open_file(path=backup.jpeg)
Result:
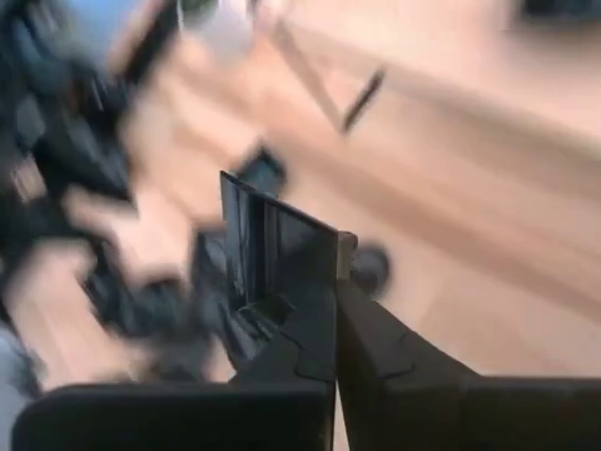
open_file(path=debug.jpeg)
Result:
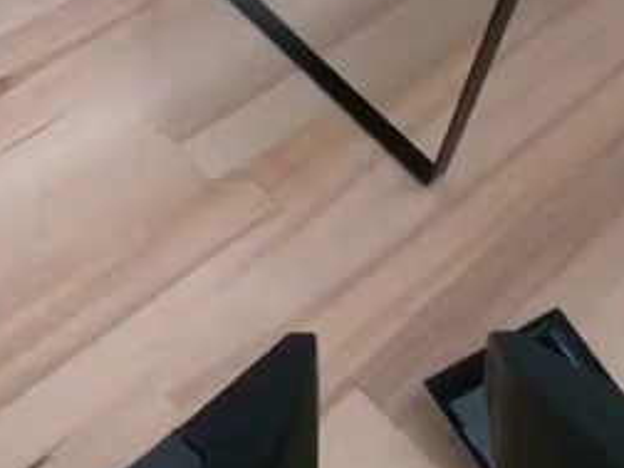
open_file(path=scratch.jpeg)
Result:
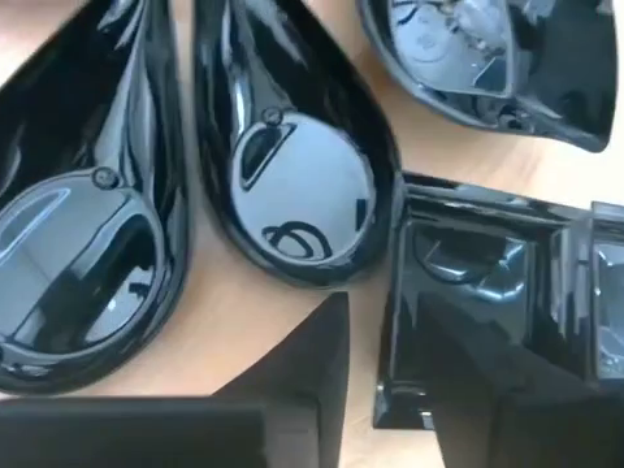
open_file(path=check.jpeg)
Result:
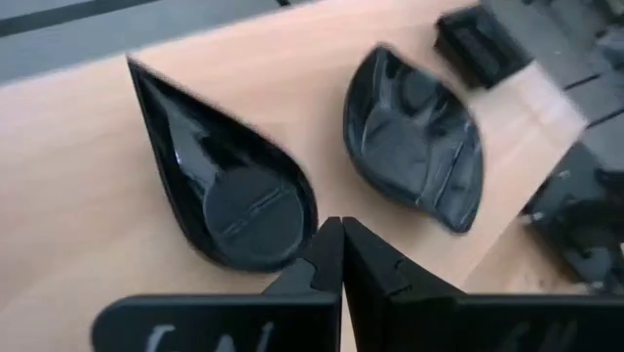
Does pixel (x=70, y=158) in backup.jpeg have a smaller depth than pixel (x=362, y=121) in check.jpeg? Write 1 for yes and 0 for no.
0
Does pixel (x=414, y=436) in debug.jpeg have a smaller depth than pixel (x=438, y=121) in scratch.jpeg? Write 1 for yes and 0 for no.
0
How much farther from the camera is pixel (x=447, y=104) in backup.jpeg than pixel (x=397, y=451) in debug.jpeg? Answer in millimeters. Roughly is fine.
120
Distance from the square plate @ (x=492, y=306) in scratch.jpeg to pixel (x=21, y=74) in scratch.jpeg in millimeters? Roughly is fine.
127
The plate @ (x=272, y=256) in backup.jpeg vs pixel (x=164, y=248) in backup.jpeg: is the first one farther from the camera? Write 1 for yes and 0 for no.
0
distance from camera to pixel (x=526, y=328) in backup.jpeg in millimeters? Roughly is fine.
301
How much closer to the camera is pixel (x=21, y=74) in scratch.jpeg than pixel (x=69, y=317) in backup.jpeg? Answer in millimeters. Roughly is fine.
500
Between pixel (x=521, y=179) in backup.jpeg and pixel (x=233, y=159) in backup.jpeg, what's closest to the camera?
pixel (x=521, y=179) in backup.jpeg
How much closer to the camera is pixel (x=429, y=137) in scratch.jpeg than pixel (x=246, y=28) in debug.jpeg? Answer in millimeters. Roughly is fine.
236
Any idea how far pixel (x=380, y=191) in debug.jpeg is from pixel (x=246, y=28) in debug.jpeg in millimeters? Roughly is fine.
102
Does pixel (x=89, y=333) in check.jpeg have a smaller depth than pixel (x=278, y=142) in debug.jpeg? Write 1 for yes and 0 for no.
1
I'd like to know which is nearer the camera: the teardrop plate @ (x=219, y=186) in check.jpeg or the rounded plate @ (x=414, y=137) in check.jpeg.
teardrop plate
